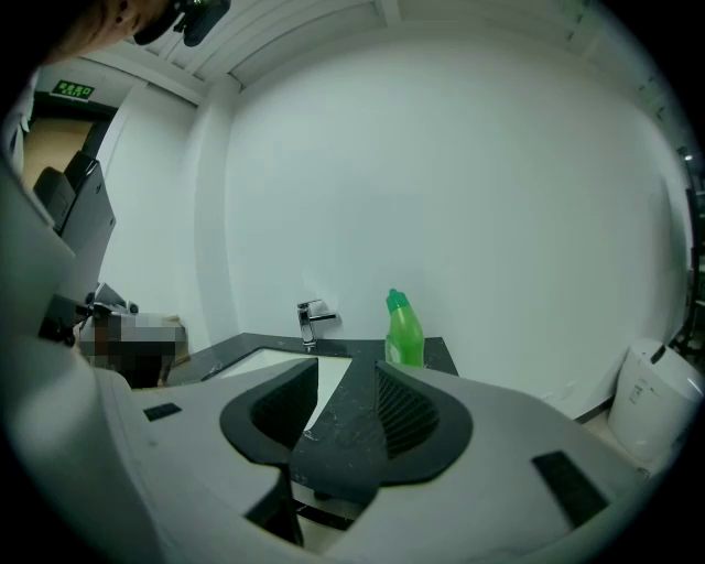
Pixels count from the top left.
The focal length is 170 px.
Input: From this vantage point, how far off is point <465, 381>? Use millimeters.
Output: Its depth is about 67 mm.
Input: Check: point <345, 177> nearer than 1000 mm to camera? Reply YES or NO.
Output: YES
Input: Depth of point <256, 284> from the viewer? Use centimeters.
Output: 77 cm, roughly.
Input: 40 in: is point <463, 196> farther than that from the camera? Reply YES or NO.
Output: NO
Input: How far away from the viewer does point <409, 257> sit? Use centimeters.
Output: It's 55 cm away.
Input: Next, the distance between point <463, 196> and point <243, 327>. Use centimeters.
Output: Roughly 120 cm.
